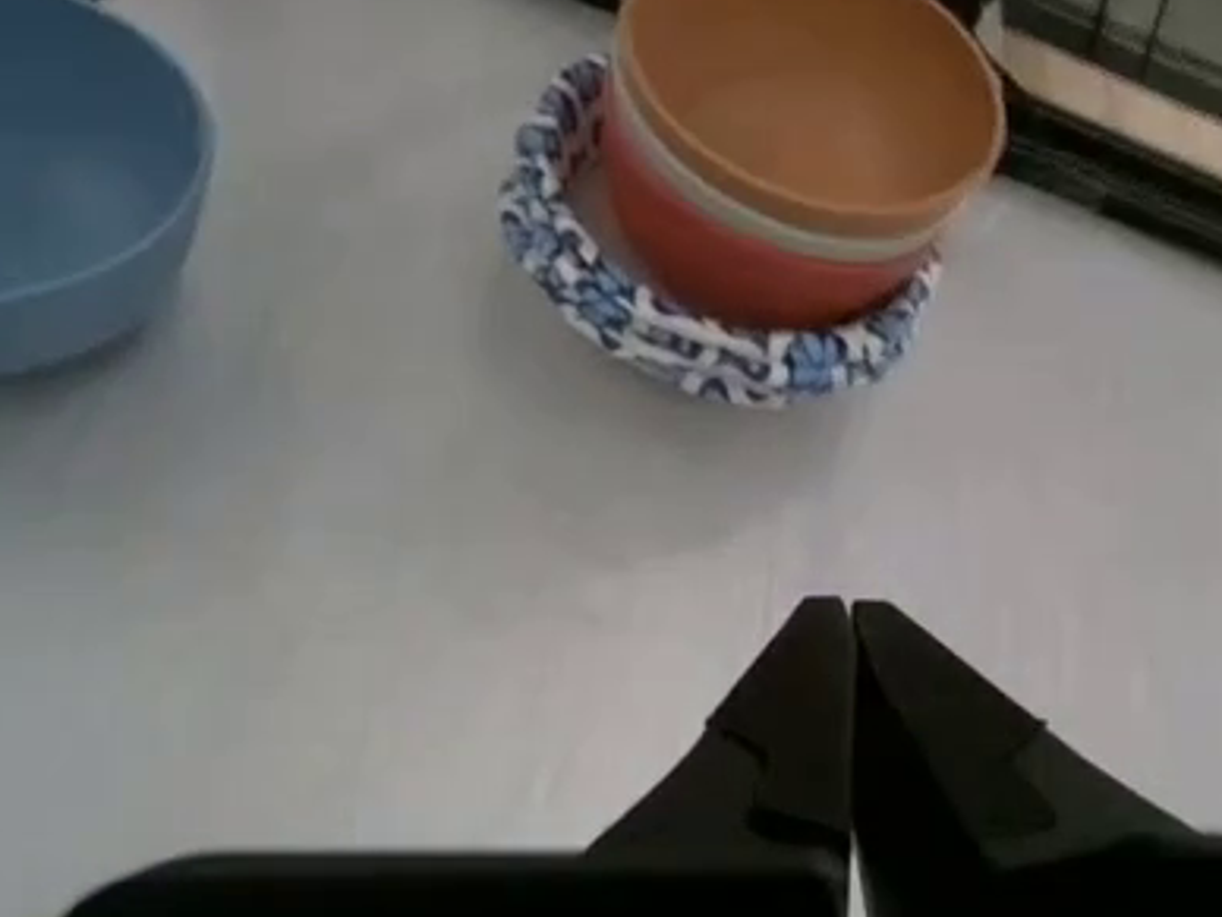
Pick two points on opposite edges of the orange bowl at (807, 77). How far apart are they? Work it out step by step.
Actual span: about 14.8 cm
Edge pixels: (624, 1), (993, 164)
Span in pixels = sqrt((993 - 624)^2 + (164 - 1)^2) = 403 px
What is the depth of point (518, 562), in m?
0.39
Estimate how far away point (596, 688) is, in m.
0.37
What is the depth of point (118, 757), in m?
0.31
